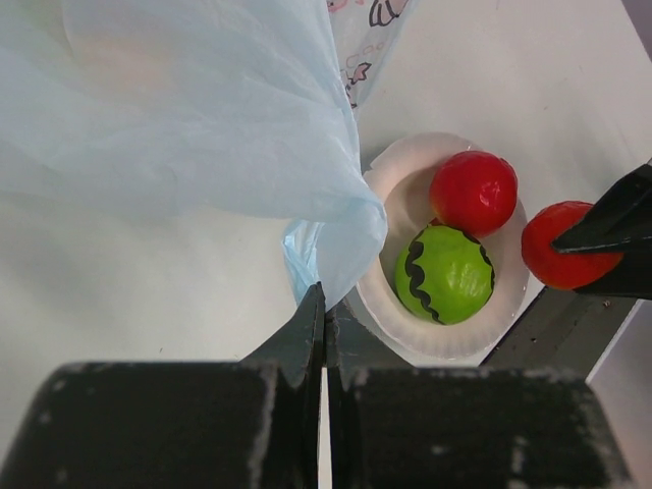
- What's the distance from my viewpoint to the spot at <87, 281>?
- Approx. 10.9 inches
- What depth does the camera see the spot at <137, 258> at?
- Approx. 11.5 inches
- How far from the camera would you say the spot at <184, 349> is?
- Approx. 11.7 inches
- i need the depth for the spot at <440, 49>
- Approx. 17.2 inches
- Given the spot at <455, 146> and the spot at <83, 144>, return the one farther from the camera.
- The spot at <455, 146>
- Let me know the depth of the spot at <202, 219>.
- Approx. 12.3 inches
